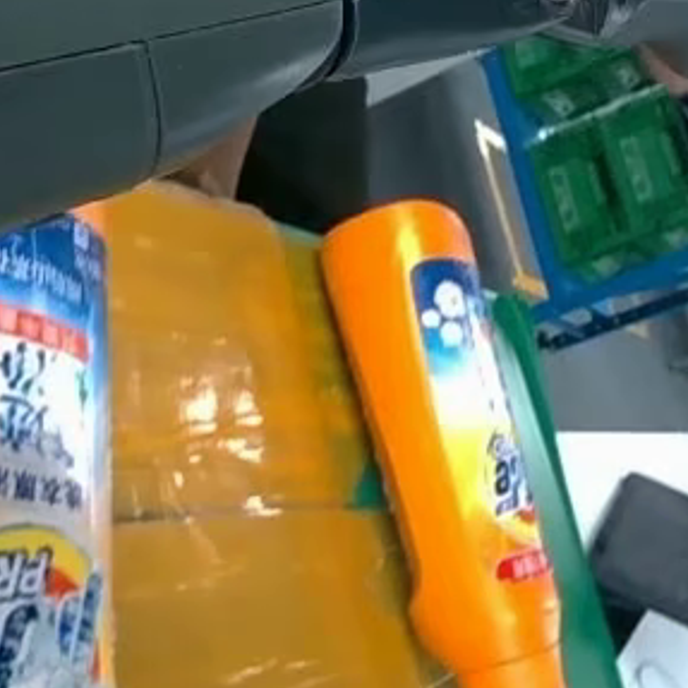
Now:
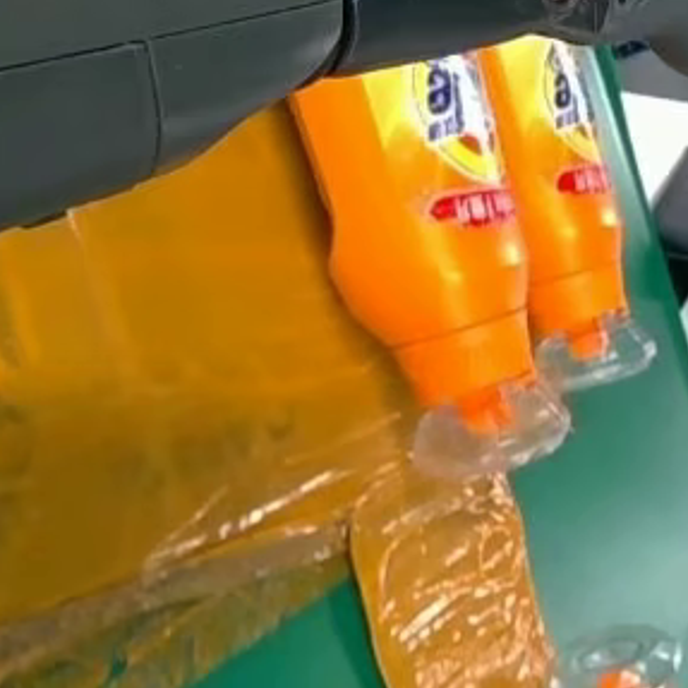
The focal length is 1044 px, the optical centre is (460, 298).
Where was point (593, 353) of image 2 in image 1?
out of view
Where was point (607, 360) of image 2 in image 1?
out of view
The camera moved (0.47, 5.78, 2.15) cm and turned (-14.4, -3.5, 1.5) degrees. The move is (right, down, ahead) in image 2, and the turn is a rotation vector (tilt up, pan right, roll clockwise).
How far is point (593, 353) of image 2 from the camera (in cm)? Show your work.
Match in image 1: out of view, so can't triangulate
Depth by eye ≈ 53.3 cm
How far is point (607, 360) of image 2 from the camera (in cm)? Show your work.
Match in image 1: out of view, so can't triangulate
Depth by eye ≈ 53.4 cm
